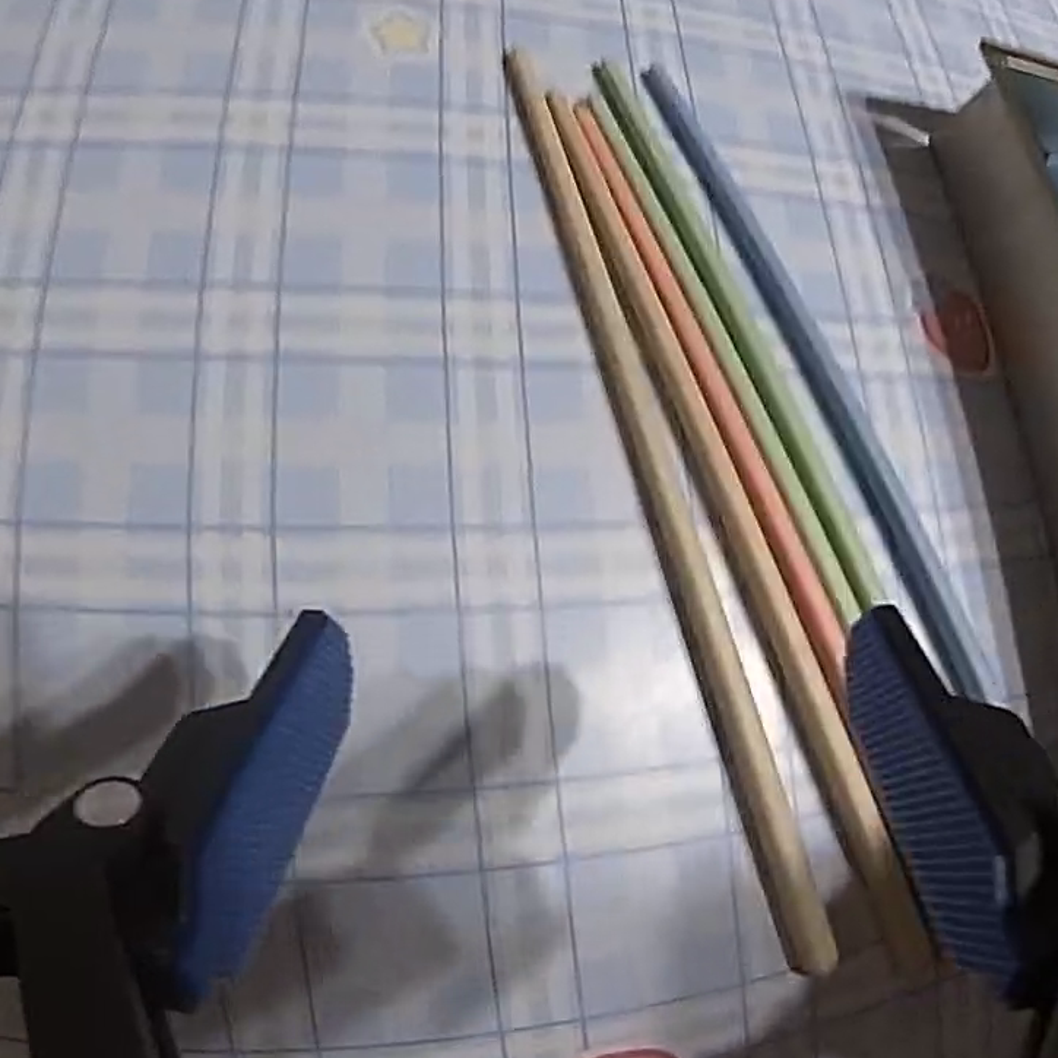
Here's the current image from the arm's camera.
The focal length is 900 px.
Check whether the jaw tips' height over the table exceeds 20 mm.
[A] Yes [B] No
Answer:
A
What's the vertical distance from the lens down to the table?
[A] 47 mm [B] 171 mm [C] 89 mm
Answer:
B
